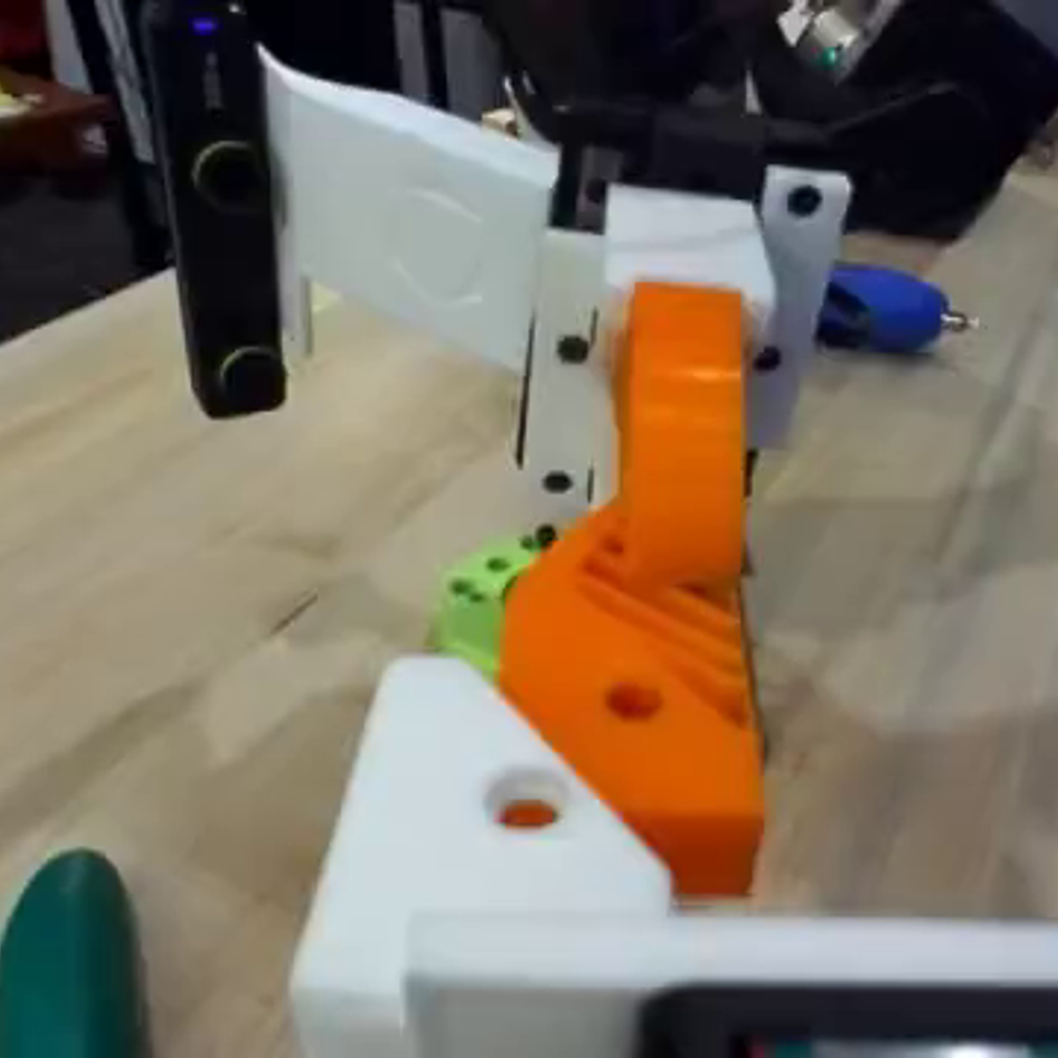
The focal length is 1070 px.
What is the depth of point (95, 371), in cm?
60.2
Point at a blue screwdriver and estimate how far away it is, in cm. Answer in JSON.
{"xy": [889, 312], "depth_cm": 61.1}
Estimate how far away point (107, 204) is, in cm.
340.9
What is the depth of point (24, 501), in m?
0.499
